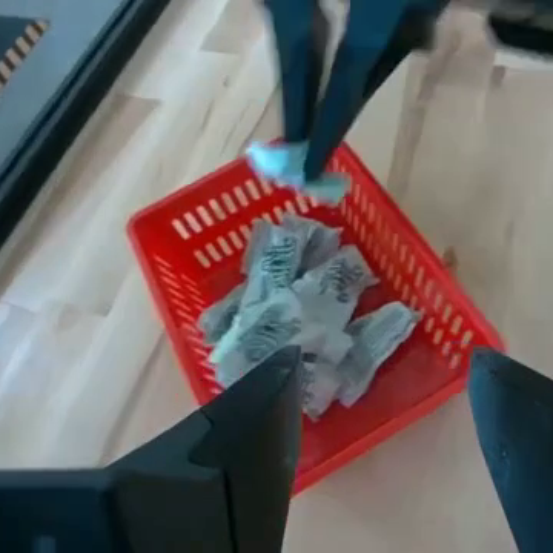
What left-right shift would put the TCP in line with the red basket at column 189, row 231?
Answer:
90 millimeters to the left
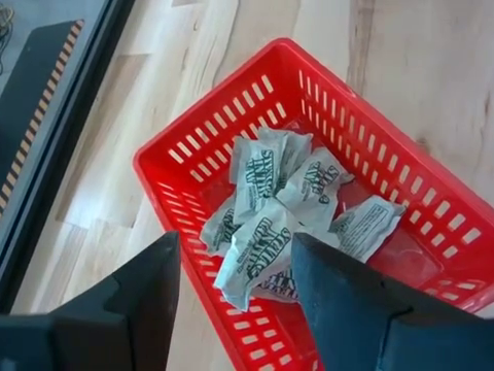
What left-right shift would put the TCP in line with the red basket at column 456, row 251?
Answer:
99 millimeters to the right
